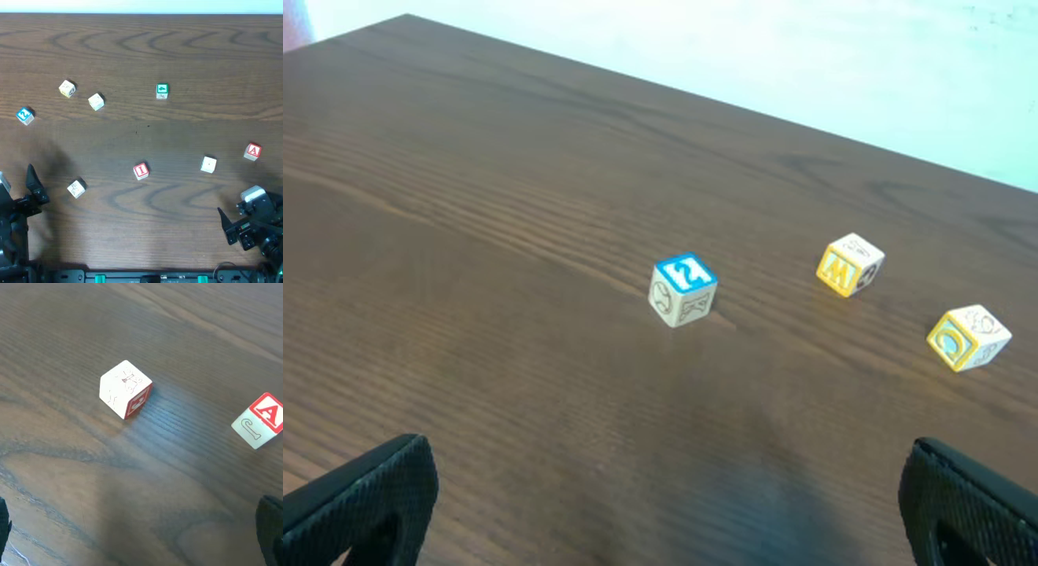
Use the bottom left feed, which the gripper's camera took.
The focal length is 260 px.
finger alignment to the white block at pixel 126,389 = Left by 0.002 meters, then up by 0.013 meters
the white block at pixel 126,389 forward offset from the gripper tips along the gripper's axis = 0.118 meters
